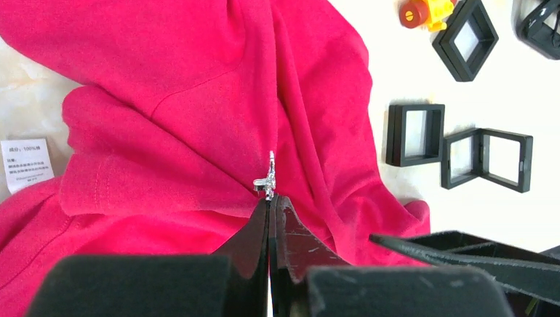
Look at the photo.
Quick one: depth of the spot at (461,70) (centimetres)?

~37.7 cm

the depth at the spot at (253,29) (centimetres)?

~23.9 cm

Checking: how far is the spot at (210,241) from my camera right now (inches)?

~10.7 in

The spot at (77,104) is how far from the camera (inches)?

~7.8 in

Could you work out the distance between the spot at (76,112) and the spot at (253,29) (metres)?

~0.136 m

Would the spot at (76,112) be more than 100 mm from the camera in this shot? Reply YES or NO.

YES

